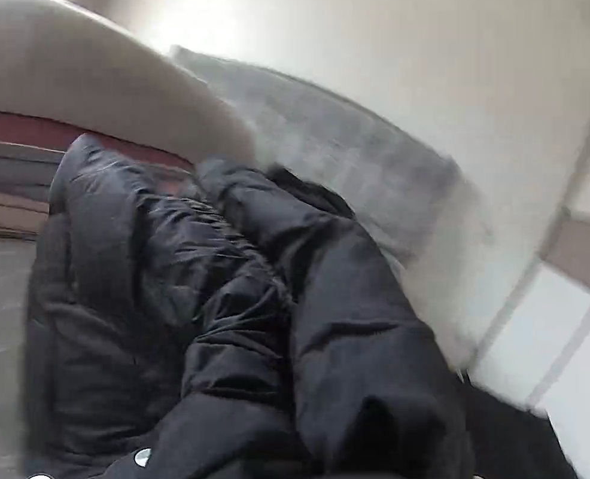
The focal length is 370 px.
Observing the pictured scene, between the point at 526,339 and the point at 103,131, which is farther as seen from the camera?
the point at 526,339

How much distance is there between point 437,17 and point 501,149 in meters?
0.739

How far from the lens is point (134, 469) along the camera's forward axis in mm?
68

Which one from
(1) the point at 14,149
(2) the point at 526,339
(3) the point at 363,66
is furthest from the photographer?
(3) the point at 363,66

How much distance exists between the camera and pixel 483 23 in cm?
148.6

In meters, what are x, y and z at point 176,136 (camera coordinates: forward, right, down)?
(0.715, -0.235, -0.219)

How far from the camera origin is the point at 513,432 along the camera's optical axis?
0.560 metres

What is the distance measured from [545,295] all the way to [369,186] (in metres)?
0.977

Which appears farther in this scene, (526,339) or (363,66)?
(363,66)

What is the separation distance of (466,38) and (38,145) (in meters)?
1.870

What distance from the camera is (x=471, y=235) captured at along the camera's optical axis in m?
1.675

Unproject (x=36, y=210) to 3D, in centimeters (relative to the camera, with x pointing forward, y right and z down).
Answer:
(57.3, -48.0, -7.3)

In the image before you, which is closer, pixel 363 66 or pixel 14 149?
pixel 14 149

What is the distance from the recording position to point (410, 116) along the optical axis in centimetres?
169.6

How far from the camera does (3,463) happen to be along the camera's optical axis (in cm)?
22.4

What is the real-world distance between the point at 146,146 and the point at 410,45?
1.525m

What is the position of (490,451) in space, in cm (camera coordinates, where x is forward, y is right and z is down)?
(49.9, 35.5, 34.5)

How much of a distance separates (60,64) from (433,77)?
5.379ft

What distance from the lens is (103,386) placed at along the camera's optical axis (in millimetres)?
164

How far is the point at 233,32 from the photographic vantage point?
6.342ft

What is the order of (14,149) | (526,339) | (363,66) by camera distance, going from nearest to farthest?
(14,149) < (526,339) < (363,66)

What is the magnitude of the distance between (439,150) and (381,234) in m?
0.519

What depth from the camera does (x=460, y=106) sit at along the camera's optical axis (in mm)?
1610
